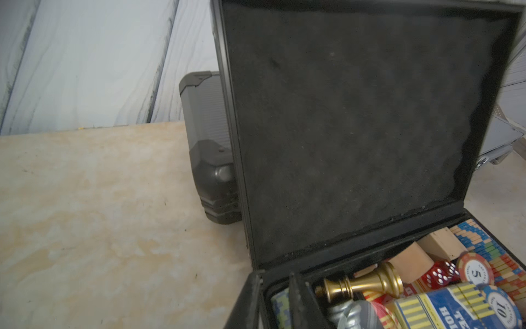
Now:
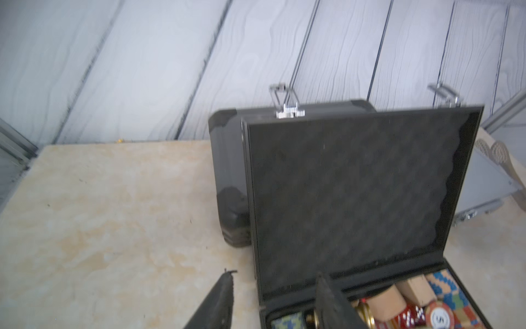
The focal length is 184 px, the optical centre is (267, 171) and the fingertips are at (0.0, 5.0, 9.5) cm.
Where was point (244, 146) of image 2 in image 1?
[218, 46]
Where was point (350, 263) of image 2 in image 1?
[362, 221]
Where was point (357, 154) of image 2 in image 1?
[373, 71]
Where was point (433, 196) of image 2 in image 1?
[455, 136]
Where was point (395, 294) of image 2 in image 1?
[419, 251]
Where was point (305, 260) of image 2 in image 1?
[309, 219]
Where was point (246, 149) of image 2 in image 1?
[220, 49]
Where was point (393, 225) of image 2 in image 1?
[410, 173]
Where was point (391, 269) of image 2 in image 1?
[409, 225]
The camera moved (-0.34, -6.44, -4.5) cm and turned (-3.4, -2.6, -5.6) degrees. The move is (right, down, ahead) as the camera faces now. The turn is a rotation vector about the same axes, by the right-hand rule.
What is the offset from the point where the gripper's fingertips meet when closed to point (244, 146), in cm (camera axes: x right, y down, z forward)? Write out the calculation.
Match in image 1: (218, 46)
Lens distortion: small
Without the rotation = (218, 46) rotated by (3.4, 2.6, 5.6) degrees = (238, 27)
Shift in y = 27 - 146 = -119 px
Pixels from centre = 27 - 171 = -144 px
Depth = (focal length * move down - pixels from centre * move ahead) / shift = (184 * (-6.44) - (-144) * (-4.5)) / (-119) = (-1184.96 - 648) / (-119) = -1832.96 / (-119) = 15.4 cm
Right of the camera: about -1.9 cm
Down from the camera: about -1.9 cm
From the fingertips = (right, down, depth) - fingertips = (-1.9, -1.9, 15.4) - (0.0, 5.0, 9.5) = (-1.9, -6.9, 5.9) cm
Would closing now pinch that exact spot? no
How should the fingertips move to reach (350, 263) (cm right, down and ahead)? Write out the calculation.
Match in image 1: (362, 221)
Lens distortion: small, but non-square pixels can throw off triangulation
Depth: about 23.9 cm
Right of the camera: about 10.7 cm
Down from the camera: about 11.1 cm
From the fingertips = (right, down, depth) - fingertips = (10.7, 11.1, 23.9) - (0.0, 5.0, 9.5) = (10.7, 6.1, 14.4) cm
Would closing now pinch that exact spot? no
